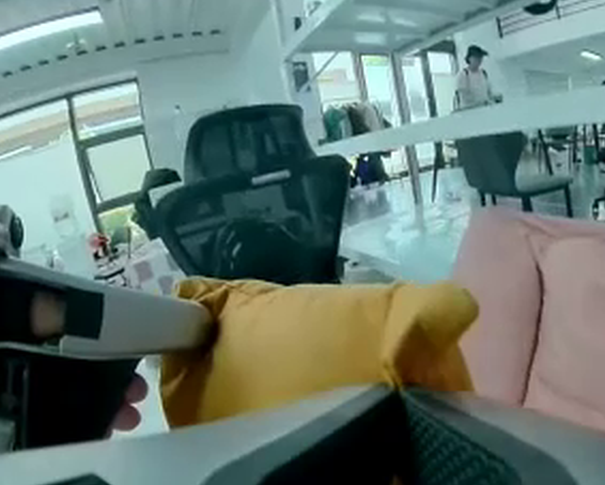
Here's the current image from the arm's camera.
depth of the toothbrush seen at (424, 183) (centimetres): no toothbrush visible
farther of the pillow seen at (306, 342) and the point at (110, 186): point at (110, 186)
